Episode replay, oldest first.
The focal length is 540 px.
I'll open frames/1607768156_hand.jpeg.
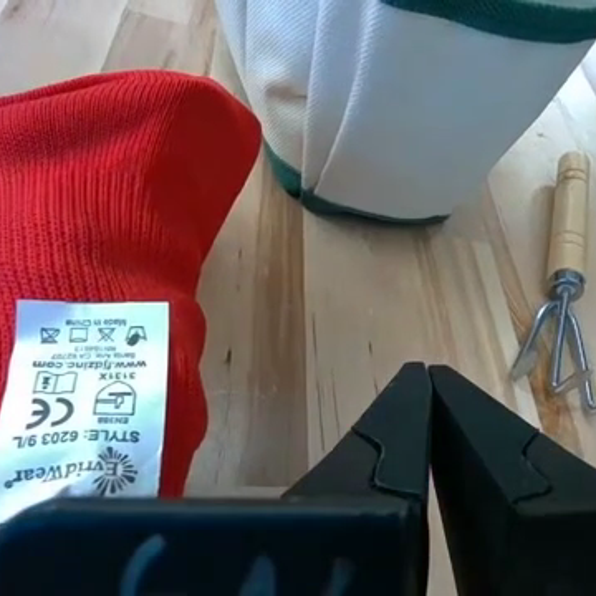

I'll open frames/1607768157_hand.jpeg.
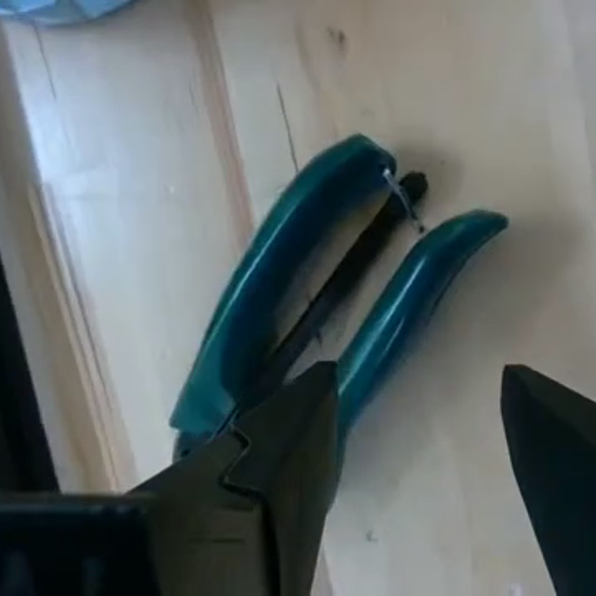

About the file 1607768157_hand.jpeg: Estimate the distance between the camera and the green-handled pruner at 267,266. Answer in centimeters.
13.9
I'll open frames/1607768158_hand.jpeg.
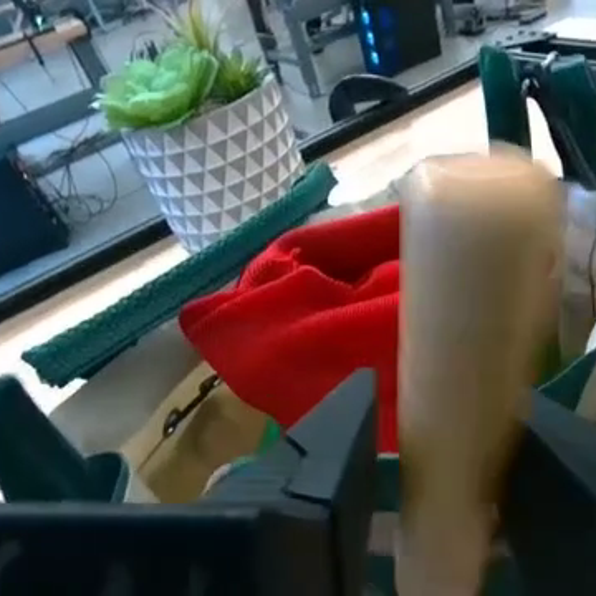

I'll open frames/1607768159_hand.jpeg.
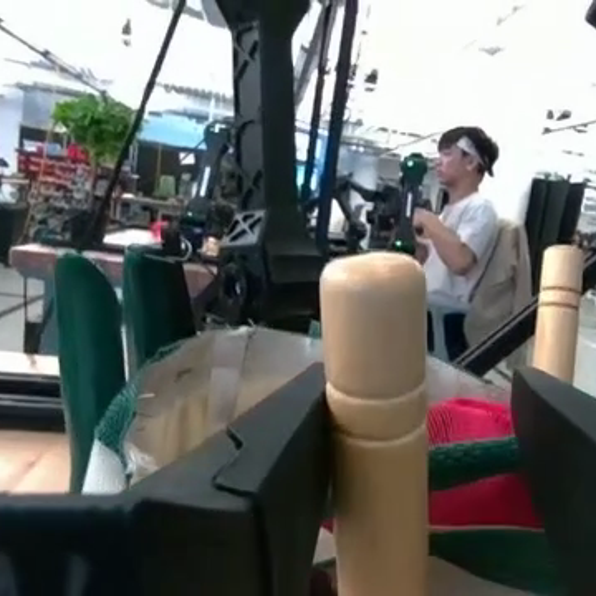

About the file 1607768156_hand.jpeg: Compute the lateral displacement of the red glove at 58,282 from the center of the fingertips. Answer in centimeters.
left 7.5
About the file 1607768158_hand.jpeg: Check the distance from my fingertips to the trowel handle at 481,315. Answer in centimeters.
4.6
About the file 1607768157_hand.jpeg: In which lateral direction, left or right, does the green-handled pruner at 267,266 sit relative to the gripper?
left
